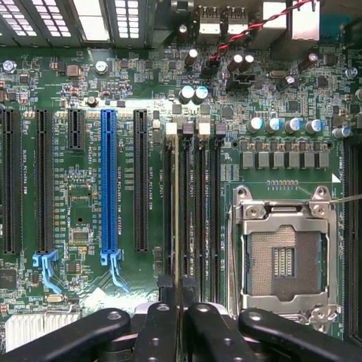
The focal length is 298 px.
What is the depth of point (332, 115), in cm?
20.2
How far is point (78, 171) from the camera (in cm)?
19.2
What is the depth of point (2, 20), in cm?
16.0
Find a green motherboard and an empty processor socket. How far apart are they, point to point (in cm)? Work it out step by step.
Green motherboard: at (84, 188), depth ≈ 19.2 cm
Empty processor socket: at (284, 260), depth ≈ 19.8 cm
Offset in the image plane ≈ 14.0 cm
Depth offset = 19.8 − 19.2 = 0.6 cm
Distance = √(offset in the image plane² + depth offset²) = √(14.0² + 0.6²) = 14.0 cm
